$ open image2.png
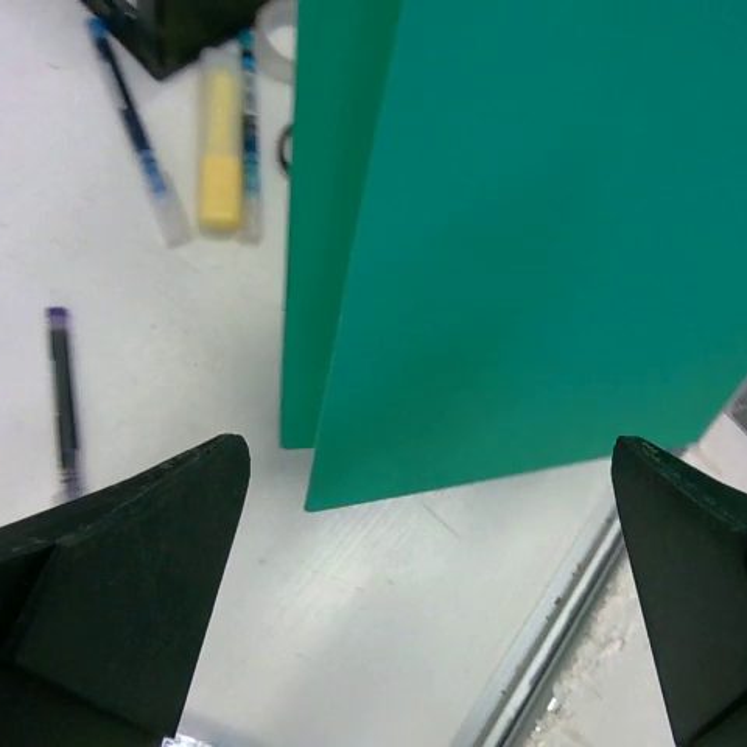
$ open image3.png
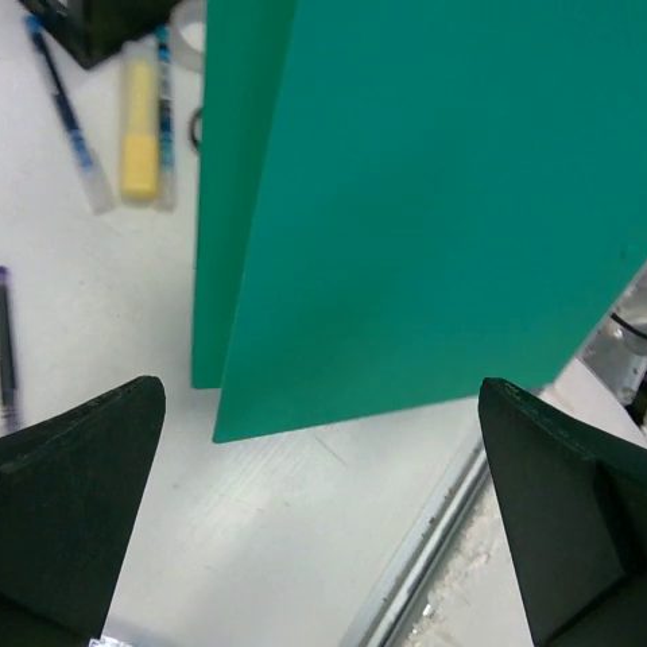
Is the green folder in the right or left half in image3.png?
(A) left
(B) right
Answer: B
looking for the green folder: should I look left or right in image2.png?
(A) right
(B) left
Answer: A
